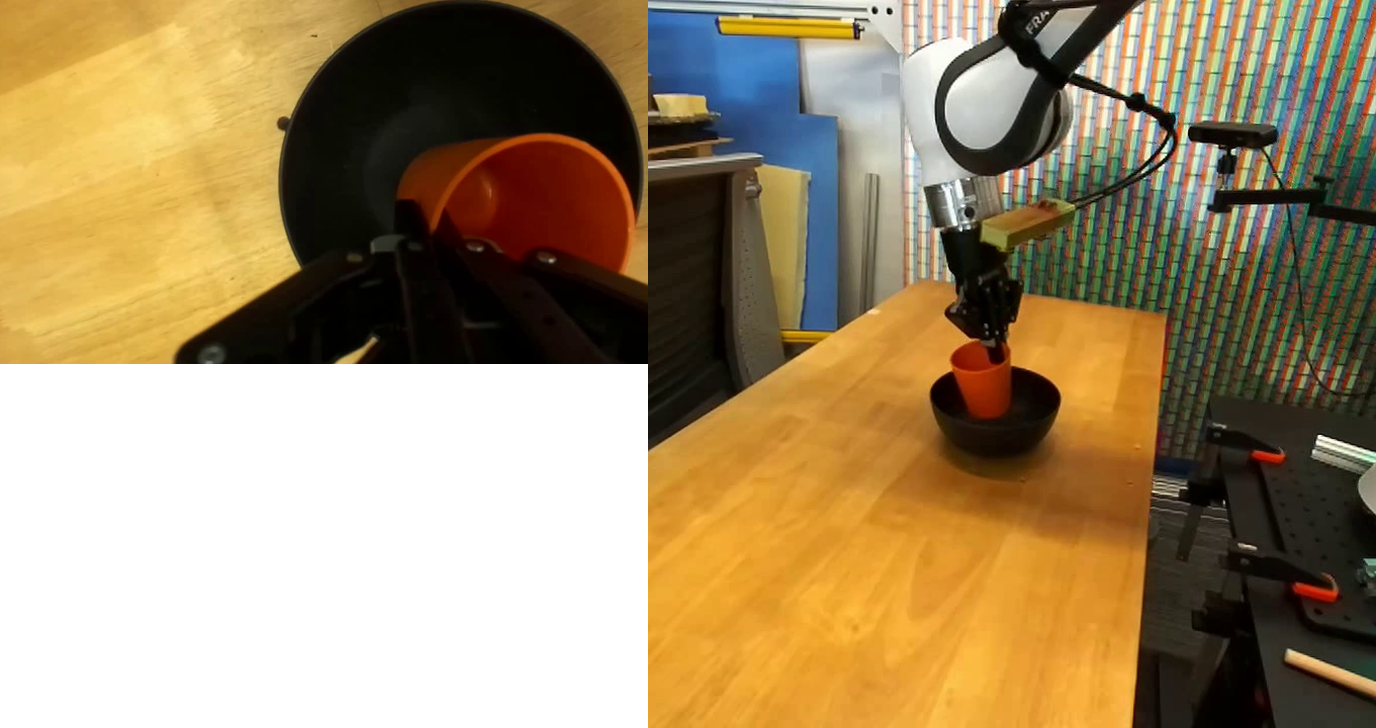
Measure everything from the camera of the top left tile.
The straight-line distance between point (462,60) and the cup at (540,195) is 8.5 cm.
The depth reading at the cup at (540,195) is 20.0 cm.
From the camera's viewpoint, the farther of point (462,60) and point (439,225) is point (462,60).
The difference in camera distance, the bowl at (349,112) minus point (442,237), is 10.6 cm.
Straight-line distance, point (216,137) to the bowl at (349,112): 9.6 cm.
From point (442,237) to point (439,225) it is 0.7 cm.
